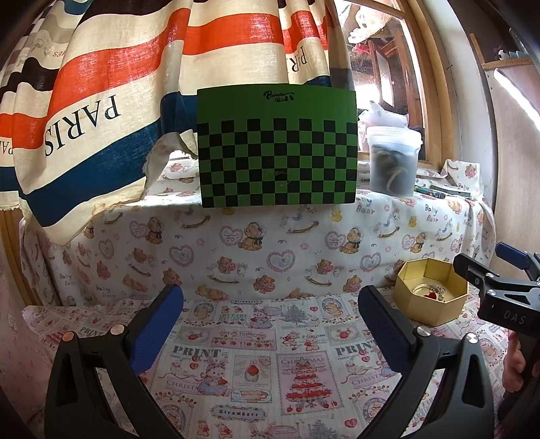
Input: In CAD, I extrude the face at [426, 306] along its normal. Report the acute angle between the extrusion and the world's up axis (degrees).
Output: 87°
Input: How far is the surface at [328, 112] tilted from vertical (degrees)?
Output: 3°
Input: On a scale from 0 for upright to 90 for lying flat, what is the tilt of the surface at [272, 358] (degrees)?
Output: 90°
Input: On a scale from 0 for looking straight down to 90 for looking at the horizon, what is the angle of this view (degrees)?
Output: 74°
